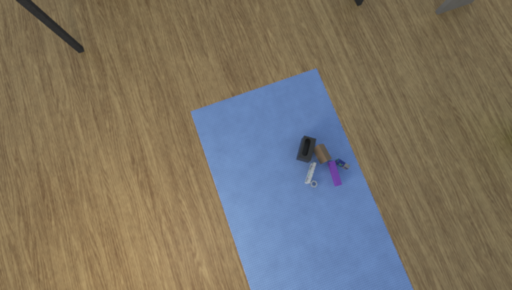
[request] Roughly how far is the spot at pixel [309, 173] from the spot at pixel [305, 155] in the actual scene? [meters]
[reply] approx. 0.077 metres
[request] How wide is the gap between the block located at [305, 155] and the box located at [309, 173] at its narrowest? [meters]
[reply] approx. 0.012 metres
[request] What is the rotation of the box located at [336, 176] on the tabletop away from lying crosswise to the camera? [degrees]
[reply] approx. 75 deg
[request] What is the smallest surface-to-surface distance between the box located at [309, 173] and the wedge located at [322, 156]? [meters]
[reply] approx. 0.028 metres
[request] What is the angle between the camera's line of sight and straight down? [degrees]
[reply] approx. 11 deg
